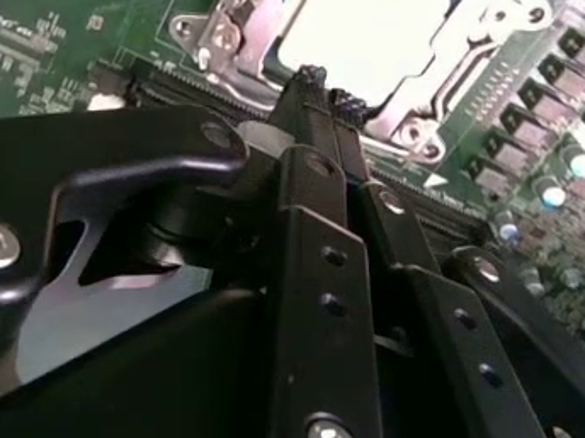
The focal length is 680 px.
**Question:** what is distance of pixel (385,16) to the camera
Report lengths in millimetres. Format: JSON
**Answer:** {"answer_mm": 198}

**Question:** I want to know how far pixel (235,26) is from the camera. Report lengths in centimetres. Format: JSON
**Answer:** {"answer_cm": 20.1}

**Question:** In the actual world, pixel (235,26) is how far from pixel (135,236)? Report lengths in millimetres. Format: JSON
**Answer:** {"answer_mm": 113}

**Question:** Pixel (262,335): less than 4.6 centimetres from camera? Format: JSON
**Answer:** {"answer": false}

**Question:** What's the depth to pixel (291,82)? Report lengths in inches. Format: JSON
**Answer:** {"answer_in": 6.2}

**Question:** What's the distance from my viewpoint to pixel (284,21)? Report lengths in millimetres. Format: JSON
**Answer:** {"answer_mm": 200}

